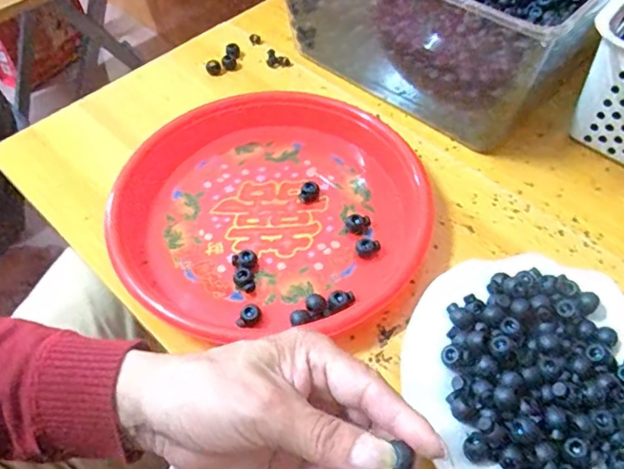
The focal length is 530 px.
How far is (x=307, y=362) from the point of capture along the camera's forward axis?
0.859ft

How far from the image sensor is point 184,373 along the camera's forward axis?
0.26m

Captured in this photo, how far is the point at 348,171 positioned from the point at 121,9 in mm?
1391

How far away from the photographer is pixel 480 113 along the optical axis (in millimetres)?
481

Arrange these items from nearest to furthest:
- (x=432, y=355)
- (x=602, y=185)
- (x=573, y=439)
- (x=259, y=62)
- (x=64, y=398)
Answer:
(x=64, y=398) < (x=573, y=439) < (x=432, y=355) < (x=602, y=185) < (x=259, y=62)

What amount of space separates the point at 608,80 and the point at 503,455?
0.31 meters

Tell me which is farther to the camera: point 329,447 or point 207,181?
point 207,181

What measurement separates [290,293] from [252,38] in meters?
0.33

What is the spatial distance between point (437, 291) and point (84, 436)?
0.24 metres

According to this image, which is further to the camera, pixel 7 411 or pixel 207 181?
pixel 207 181

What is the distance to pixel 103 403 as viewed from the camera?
0.27 metres

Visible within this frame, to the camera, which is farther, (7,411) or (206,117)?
(206,117)

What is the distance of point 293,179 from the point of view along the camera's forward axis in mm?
472

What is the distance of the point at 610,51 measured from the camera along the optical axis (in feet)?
1.39

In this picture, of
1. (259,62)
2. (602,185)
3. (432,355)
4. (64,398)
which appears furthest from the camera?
(259,62)

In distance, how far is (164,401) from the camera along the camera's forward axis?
251 millimetres

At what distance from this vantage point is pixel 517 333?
0.35 meters

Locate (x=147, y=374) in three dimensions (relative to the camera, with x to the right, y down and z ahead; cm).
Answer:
(-8.1, 6.9, 26.3)

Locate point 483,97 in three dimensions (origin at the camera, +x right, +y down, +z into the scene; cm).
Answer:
(14.4, -11.4, 44.4)

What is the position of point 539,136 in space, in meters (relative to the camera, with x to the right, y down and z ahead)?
(0.214, -0.092, 0.499)

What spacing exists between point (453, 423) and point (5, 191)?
2.366ft

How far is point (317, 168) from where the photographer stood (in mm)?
483

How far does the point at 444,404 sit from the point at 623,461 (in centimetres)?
10.6
